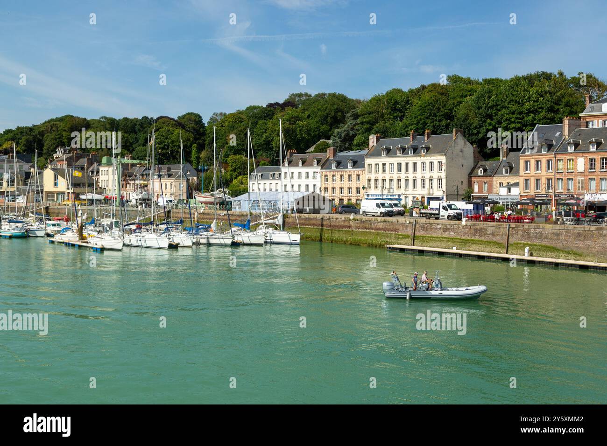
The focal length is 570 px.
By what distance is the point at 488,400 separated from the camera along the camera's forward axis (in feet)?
56.2

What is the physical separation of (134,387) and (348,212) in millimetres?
49822

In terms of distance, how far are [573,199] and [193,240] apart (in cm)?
3625

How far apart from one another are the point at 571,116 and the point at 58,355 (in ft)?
222

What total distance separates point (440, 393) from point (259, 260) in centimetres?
2784

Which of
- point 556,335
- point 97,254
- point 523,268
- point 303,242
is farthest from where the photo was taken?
point 303,242

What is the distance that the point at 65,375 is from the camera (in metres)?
18.6

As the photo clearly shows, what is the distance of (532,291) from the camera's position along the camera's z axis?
31.7 meters

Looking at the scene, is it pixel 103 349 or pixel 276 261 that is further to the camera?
pixel 276 261

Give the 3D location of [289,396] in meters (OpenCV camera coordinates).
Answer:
(-0.43, 5.29, 17.30)

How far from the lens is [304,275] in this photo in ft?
122

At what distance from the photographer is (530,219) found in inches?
1845

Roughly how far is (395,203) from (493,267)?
20909 millimetres

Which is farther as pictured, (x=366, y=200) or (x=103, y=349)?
(x=366, y=200)

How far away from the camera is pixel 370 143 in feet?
261

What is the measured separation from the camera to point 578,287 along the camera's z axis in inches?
1294

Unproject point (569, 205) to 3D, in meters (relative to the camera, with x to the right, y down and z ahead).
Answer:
(24.66, -1.67, 52.78)

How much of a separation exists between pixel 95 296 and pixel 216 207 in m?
48.9

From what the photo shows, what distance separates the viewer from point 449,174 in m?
68.6

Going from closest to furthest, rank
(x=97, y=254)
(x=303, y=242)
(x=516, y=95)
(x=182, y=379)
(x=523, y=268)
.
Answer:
(x=182, y=379)
(x=523, y=268)
(x=97, y=254)
(x=303, y=242)
(x=516, y=95)

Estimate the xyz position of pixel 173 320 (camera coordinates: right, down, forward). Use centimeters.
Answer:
(-576, 433, 2520)

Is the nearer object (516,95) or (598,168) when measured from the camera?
(598,168)

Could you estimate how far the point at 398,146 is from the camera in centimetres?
7312
